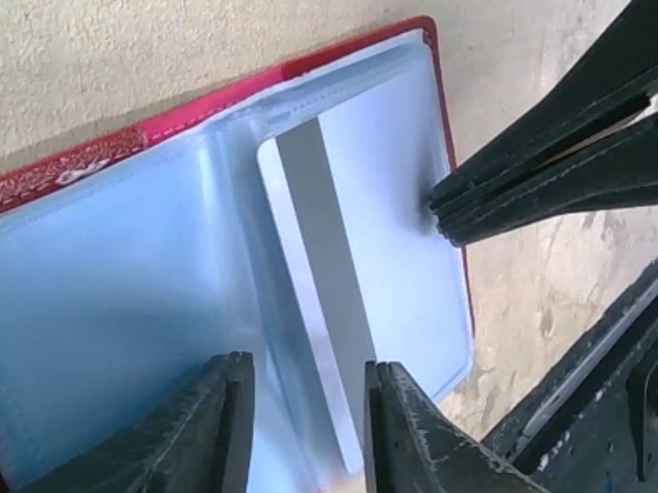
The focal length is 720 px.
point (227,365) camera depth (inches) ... 5
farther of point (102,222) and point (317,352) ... point (317,352)
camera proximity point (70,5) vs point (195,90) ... point (70,5)
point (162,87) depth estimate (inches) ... 5
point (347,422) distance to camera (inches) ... 7
